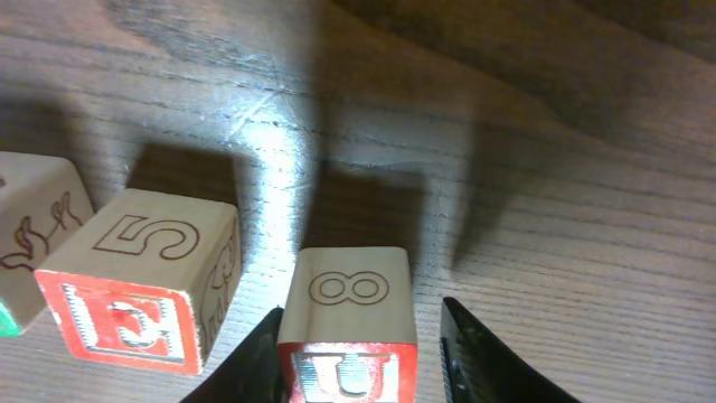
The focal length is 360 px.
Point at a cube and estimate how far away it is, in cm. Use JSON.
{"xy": [138, 280], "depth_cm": 7.0}
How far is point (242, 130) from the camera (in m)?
0.083
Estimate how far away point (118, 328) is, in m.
0.076
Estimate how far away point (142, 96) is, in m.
0.079
